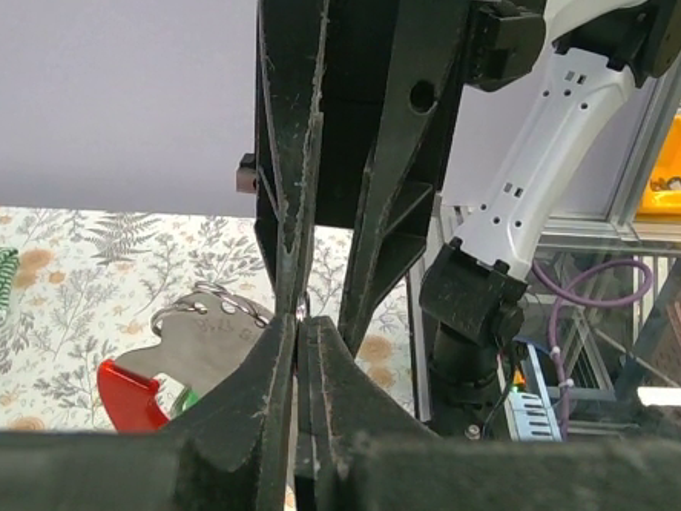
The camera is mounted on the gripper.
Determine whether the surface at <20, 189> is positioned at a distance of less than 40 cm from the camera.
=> nope
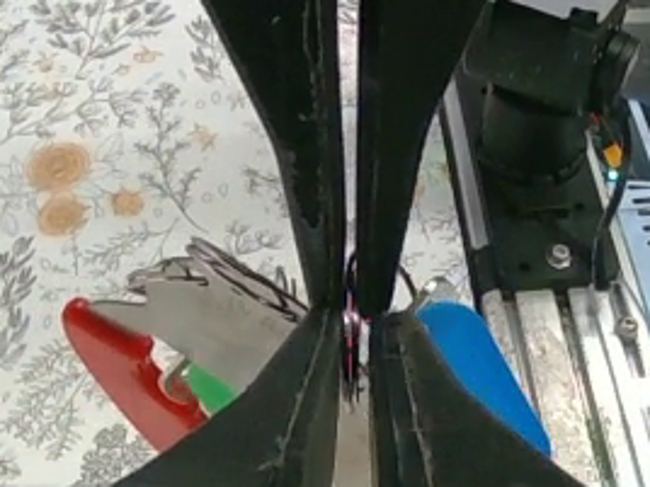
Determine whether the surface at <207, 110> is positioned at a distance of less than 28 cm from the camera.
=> nope
